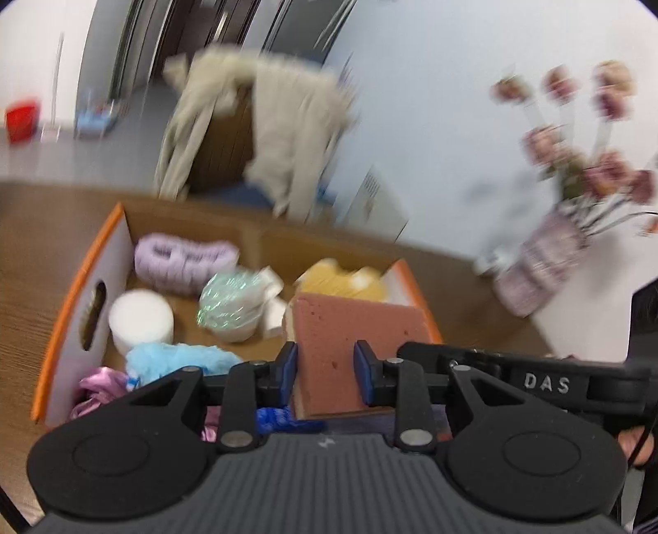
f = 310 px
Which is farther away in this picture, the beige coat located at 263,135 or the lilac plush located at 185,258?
beige coat
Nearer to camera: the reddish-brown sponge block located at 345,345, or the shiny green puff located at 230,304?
reddish-brown sponge block
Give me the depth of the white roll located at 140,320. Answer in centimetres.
21.9
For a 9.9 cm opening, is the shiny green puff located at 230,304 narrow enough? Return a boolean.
True
